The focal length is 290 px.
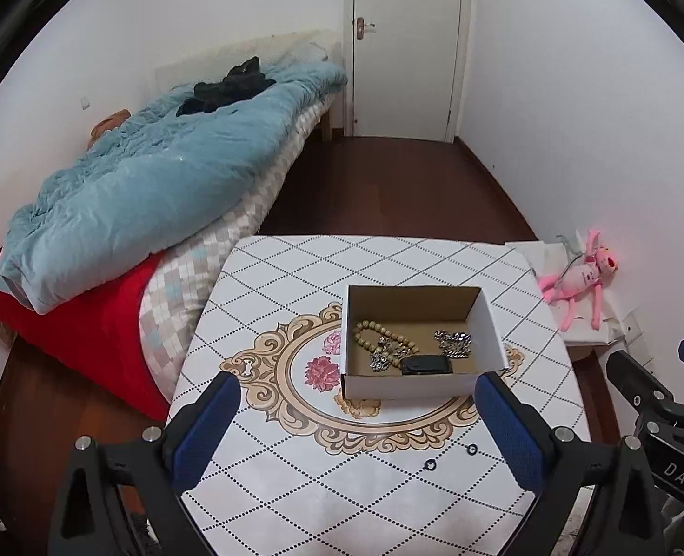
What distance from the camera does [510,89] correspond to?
1118 millimetres

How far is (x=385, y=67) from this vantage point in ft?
5.58

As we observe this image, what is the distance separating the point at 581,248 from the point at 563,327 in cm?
31.8

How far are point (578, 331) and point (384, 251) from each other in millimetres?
658

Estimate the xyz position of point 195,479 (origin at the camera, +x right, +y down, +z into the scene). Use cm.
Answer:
(-4.6, 6.1, 6.3)

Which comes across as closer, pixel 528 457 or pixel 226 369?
pixel 528 457

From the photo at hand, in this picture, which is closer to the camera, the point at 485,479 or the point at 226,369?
the point at 485,479

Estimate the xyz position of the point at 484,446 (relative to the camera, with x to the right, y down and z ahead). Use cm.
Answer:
(16.2, 19.3, 25.5)

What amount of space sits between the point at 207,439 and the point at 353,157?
6.488ft

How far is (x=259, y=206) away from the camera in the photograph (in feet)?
2.09

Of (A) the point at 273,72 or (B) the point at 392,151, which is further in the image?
(B) the point at 392,151

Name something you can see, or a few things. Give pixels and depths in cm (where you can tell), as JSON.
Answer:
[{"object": "closed door", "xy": [405, 54], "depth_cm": 160.1}, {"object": "silver chain", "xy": [454, 343]}, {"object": "black band", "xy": [426, 364]}, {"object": "white cardboard box", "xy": [414, 386], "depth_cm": 27.5}, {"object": "patterned table", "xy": [307, 486], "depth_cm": 23.8}, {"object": "red cover", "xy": [84, 319]}]

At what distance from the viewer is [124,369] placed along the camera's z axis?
39.1 centimetres

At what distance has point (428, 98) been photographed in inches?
72.96

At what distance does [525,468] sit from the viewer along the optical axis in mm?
57

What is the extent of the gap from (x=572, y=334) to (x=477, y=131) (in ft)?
5.38

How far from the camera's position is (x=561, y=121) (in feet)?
2.57

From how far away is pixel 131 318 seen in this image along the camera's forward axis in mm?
350
